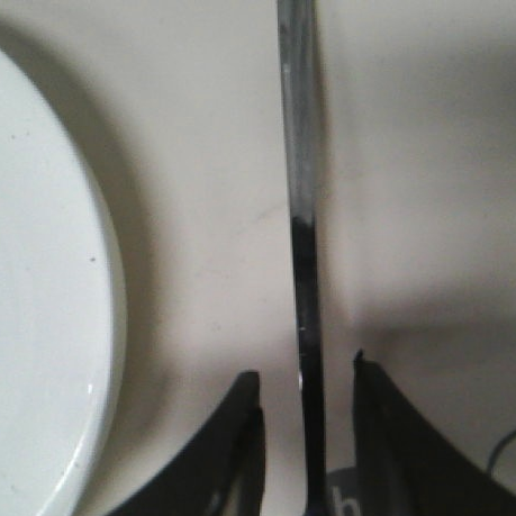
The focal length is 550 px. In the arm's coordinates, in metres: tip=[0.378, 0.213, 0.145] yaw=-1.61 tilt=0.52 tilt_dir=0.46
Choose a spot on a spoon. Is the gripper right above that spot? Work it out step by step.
Spoon: at (300, 101)
Going straight down, the gripper lands at: (337, 392)
Offset right in the picture ≈ -0.006 m
Offset up in the picture ≈ 0.075 m
Picture right, in the arm's axes = (cos(yaw), sin(yaw)) = (cos(-1.61), sin(-1.61)) = (-0.039, -0.999)
Picture up, in the arm's axes = (-sin(yaw), cos(yaw)) = (0.999, -0.039)
Move = offset right * picture right + offset up * picture up = -0.006 * (-0.039, -0.999) + 0.075 * (0.999, -0.039) = (0.075, 0.003) m
Target = tip + move = (0.378, 0.213) + (0.075, 0.003) = (0.453, 0.216) m
Distance to move = sqrt(0.075^2 + 0.003^2) = 0.075 m
Lined up (within 0.02 m)? 0.075 >= 0.02, so no
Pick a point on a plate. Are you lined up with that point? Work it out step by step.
Plate: at (34, 317)
Going straight down, the gripper lands at: (337, 392)
Offset right in the picture ≈ -0.085 m
Offset up in the picture ≈ 0.021 m
Picture right, in the arm's axes = (cos(yaw), sin(yaw)) = (cos(-1.61), sin(-1.61)) = (-0.039, -0.999)
Picture up, in the arm's axes = (-sin(yaw), cos(yaw)) = (0.999, -0.039)
Move = offset right * picture right + offset up * picture up = -0.085 * (-0.039, -0.999) + 0.021 * (0.999, -0.039) = (0.024, 0.084) m
Target = tip + move = (0.378, 0.213) + (0.024, 0.084) = (0.402, 0.297) m
Distance to move = sqrt(0.024^2 + 0.084^2) = 0.087 m
Lined up (within 0.02 m)? 0.087 >= 0.02, so no
